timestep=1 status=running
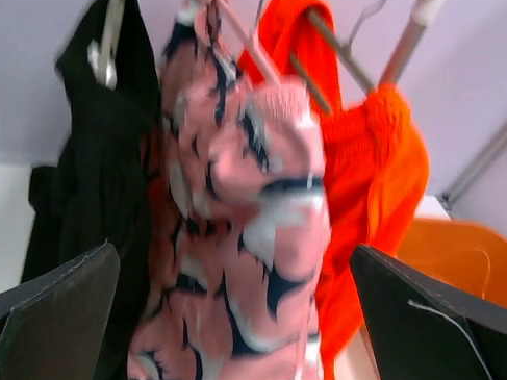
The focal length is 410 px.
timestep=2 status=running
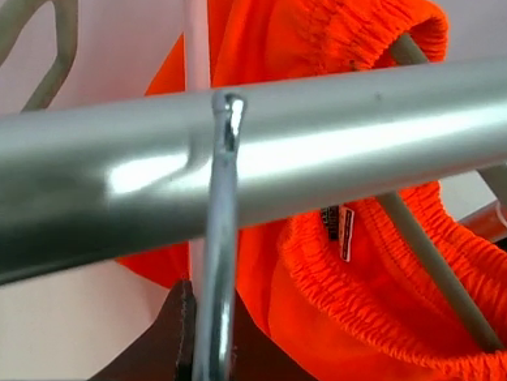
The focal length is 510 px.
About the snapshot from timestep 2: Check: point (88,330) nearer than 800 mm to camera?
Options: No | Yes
Yes

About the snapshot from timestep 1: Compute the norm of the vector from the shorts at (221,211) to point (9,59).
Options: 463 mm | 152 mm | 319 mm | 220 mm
463 mm

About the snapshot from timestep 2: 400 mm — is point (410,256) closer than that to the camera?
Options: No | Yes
Yes

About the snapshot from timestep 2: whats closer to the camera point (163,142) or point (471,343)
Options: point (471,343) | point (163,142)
point (163,142)

